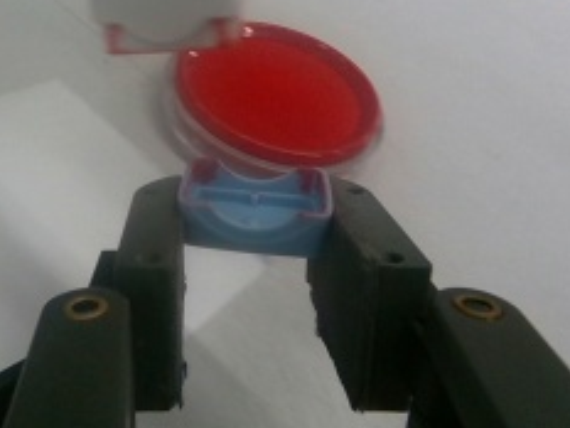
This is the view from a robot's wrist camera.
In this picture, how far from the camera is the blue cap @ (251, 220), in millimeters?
78 millimeters
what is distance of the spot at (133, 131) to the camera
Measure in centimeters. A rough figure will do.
17 centimeters
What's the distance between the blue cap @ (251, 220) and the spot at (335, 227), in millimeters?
14 millimeters
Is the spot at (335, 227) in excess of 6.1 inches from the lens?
no
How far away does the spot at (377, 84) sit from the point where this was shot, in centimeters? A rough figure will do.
23 centimeters
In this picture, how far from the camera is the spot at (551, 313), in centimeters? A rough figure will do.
18 centimeters
